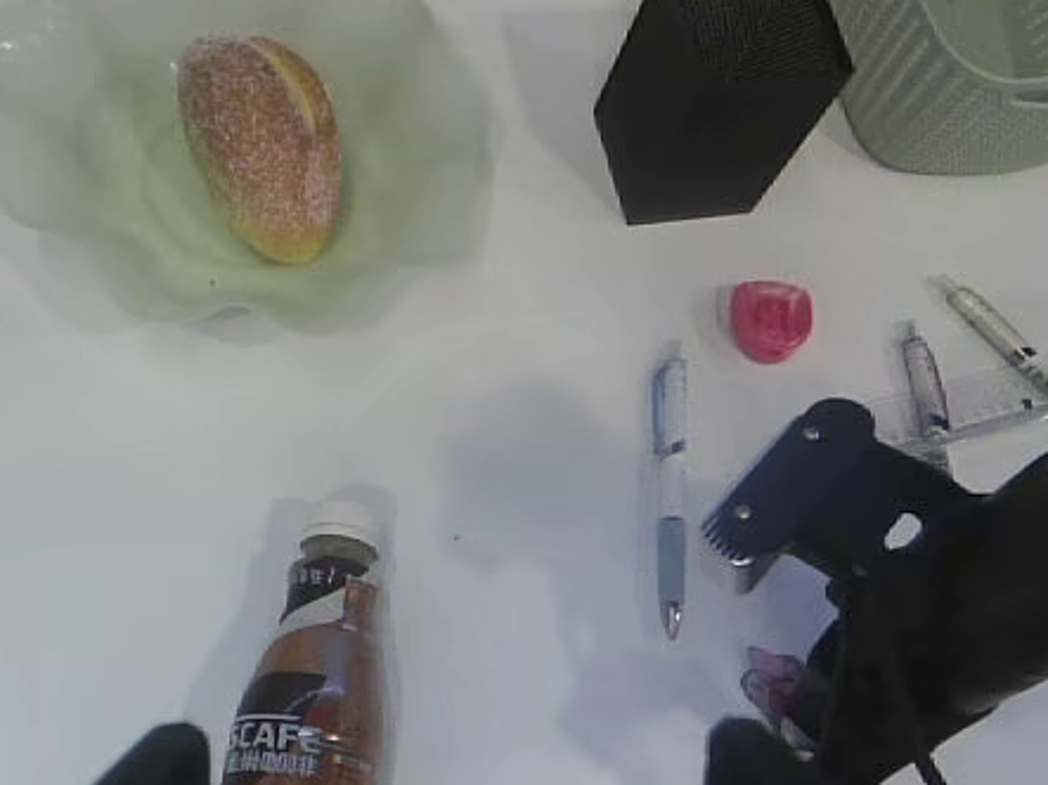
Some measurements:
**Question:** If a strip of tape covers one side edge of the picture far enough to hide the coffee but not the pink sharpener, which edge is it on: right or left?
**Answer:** Left.

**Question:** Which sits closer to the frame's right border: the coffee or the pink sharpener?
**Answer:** The pink sharpener.

